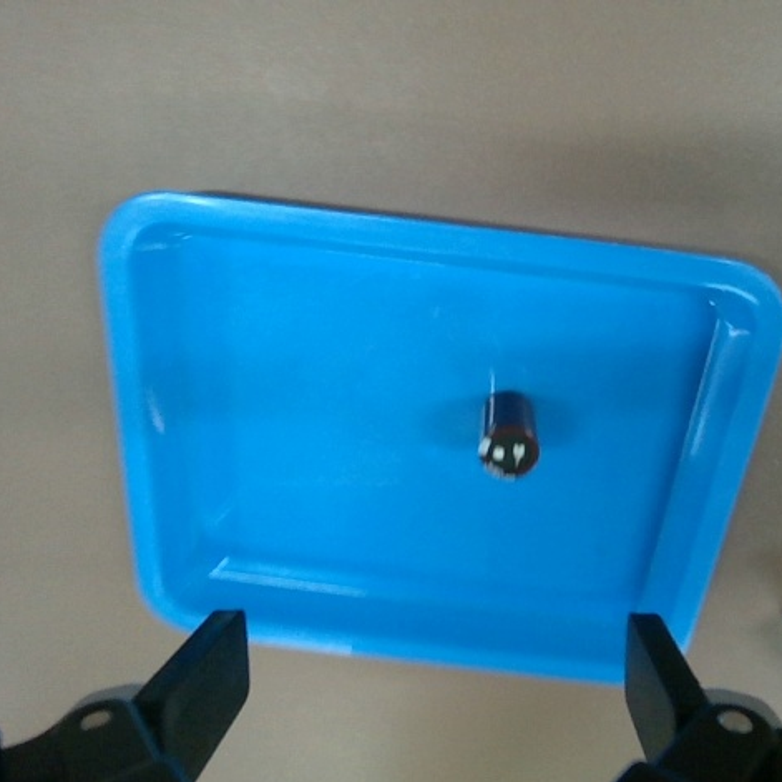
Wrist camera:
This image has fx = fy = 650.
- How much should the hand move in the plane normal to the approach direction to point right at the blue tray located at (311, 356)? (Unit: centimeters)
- 8.0 centimeters left, then 7.3 centimeters up.
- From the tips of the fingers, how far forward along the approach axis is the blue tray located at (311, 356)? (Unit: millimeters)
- About 192 millimeters.
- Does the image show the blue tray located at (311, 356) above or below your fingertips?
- Above.
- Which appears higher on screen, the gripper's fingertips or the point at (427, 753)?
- The gripper's fingertips.
